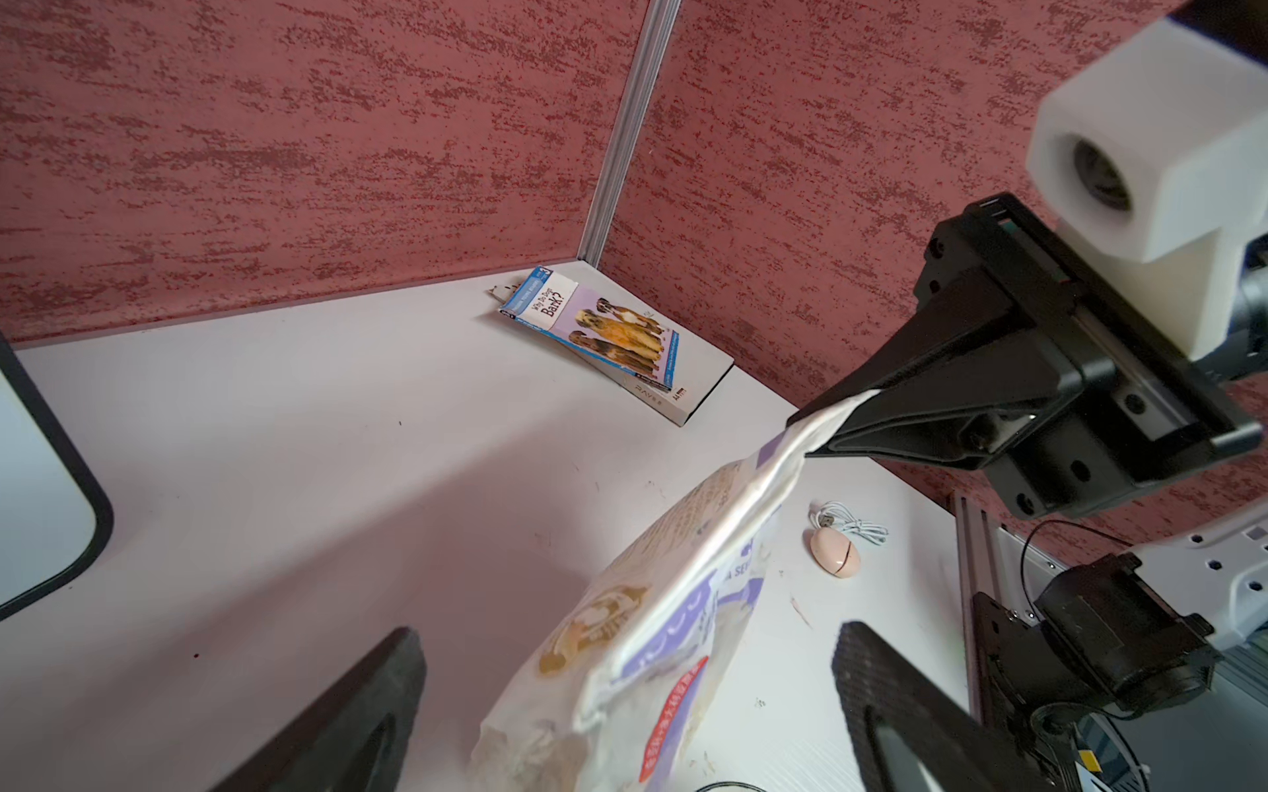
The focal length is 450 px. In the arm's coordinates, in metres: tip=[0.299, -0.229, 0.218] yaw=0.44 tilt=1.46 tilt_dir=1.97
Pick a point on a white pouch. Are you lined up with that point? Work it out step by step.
White pouch: at (684, 581)
Spot straight below the gripper: (609, 678)
Gap right in the picture: about 0.016 m
Gap up in the picture: about 0.020 m
Picture right, in the arm's axes = (cos(yaw), sin(yaw)) = (cos(0.44), sin(0.44)) = (0.905, 0.426)
Picture up, in the arm's axes = (-sin(yaw), cos(yaw)) = (-0.426, 0.905)
Move = gap right * picture right + gap up * picture up = 0.016 * (0.905, 0.426) + 0.020 * (-0.426, 0.905) = (0.006, 0.025) m
Goal = tip + move = (0.299, -0.229) + (0.006, 0.025) = (0.305, -0.204) m
Length of the move = sqrt(0.006^2 + 0.025^2) = 0.026 m
Lined up (within 0.02 m)? 0.026 >= 0.02, so no
